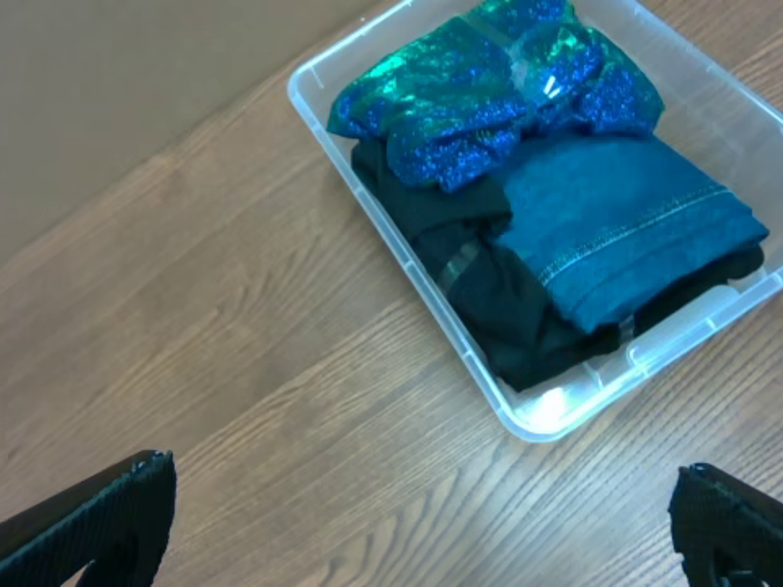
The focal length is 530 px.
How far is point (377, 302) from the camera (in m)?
0.53
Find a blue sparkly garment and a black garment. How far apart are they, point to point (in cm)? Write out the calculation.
Blue sparkly garment: at (514, 74), depth ≈ 40.6 cm
Black garment: at (532, 343), depth ≈ 39.5 cm
Difference in the image plane ≈ 20.6 cm
Depth difference = 40.6 - 39.5 = 1.1 cm
Straight-line distance = sqrt(difference in the image plane^2 + depth difference^2) = sqrt(20.6^2 + 1.1^2) = 20.6 cm
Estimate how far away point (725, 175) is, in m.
0.42
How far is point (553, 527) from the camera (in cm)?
42.0
